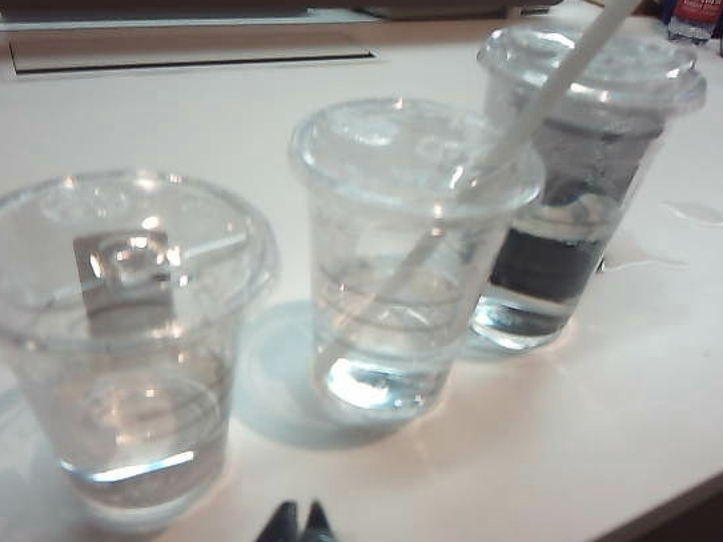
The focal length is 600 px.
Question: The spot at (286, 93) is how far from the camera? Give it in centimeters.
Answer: 59.5 cm

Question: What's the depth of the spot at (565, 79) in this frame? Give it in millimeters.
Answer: 208 mm

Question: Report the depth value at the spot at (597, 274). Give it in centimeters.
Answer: 39.6 cm

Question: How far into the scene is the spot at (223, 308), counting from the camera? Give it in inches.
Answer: 7.2 in

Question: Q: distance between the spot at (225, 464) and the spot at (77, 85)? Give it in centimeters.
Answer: 43.8 cm

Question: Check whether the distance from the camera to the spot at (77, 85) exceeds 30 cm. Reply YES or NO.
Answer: YES

